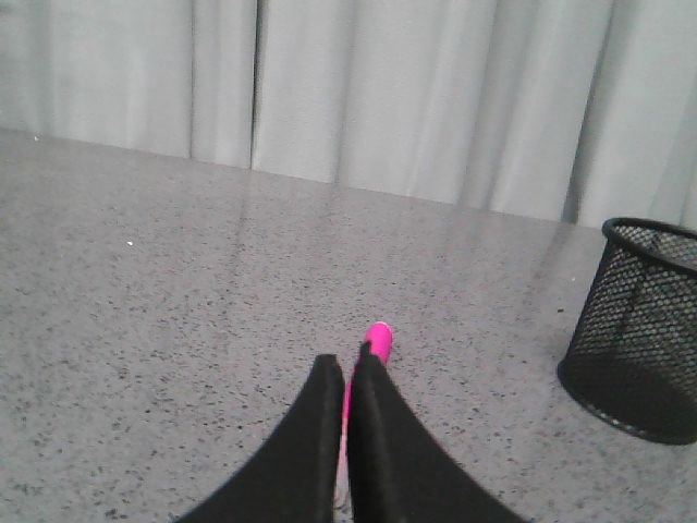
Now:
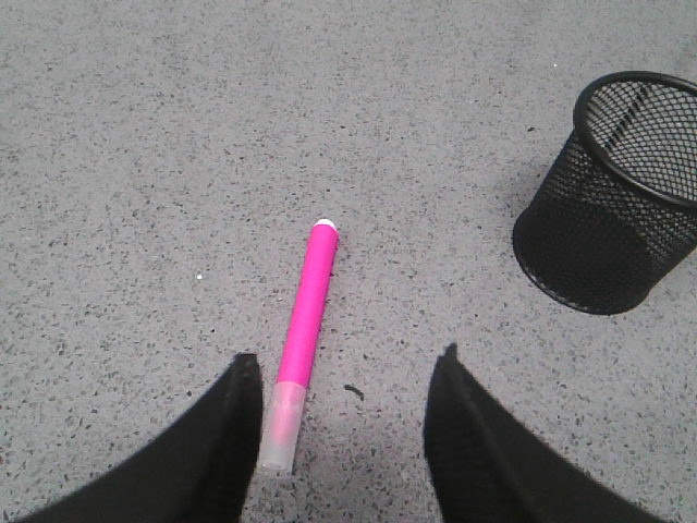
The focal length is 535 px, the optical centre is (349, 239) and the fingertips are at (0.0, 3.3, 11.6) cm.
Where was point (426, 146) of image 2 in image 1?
[467, 305]
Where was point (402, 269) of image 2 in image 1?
[453, 377]
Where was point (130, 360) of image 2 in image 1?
[186, 393]
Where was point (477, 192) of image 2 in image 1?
[518, 339]
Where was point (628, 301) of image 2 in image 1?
[683, 436]
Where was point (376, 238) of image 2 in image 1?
[426, 352]
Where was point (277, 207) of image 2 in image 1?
[335, 318]
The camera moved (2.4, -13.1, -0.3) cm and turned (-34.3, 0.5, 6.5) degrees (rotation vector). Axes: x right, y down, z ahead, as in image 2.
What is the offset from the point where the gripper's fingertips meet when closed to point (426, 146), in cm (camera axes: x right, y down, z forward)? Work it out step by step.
In image 1: (467, 305)
Lens distortion: small
Without the rotation = (467, 305) rotated by (34.3, -0.5, -6.5) degrees = (464, -52)
Parallax in y = -52 - 146 = -198 px
Pixels from centre = -52 - 239 = -291 px
Depth = (focal length × move down - pixels from centre × move ahead) / parallax = (535 × (-13.1) - (-291) × (-0.3)) / (-198) = (-7008.5 - 87.3) / (-198) = -7095.8 / (-198) = 35.8 cm
Right of the camera = (x - centre x) × depth / focal length = (426 - 349) × 35.8 / 535 = 5.2 cm
Down from the camera = (y - centre y) × depth / focal length = (146 - 239) × 35.8 / 535 = -6.2 cm
Offset = (right, down, depth) - fingertips = (5.2, -6.2, 35.8) - (0.0, 3.3, 11.6) = (5.2, -9.5, 24.2) cm
Between the fingers? no
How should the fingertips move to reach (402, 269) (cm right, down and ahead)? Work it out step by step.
In image 1: (453, 377)
Lens distortion: small
Without the rotation = (453, 377) rotated by (34.3, -0.5, -6.5) degrees = (448, 33)
Parallax in y = 33 - 269 = -236 px
Pixels from centre = 33 - 239 = -206 px
Depth = (focal length × move down - pixels from centre × move ahead) / parallax = (535 × (-13.1) - (-206) × (-0.3)) / (-236) = (-7008.5 - 61.8) / (-236) = -7070.3 / (-236) = 30.0 cm
Right of the camera = (x - centre x) × depth / focal length = (402 - 349) × 30.0 / 535 = 3.0 cm
Down from the camera = (y - centre y) × depth / focal length = (269 - 239) × 30.0 / 535 = 1.7 cm
Offset = (right, down, depth) - fingertips = (3.0, 1.7, 30.0) - (0.0, 3.3, 11.6) = (3.0, -1.6, 18.4) cm
Between the fingers? no
